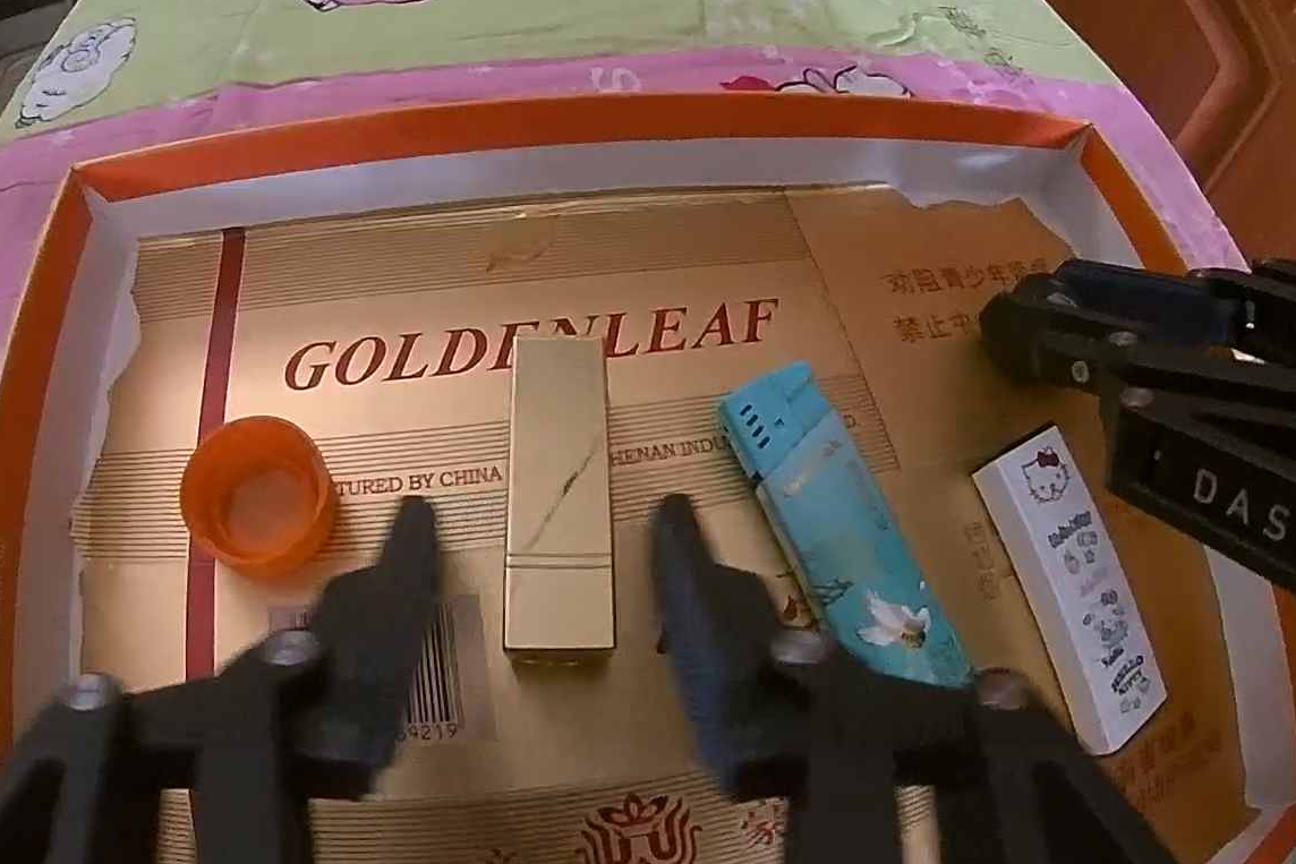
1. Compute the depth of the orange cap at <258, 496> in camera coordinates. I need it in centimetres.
13 centimetres
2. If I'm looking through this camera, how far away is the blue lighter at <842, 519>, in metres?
0.12 metres
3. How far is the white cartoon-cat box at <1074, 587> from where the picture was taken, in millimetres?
109 millimetres
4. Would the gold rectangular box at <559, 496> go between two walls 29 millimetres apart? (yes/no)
yes
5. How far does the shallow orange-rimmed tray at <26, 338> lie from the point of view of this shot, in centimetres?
12 centimetres
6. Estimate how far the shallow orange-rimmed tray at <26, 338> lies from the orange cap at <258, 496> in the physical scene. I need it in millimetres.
63 millimetres
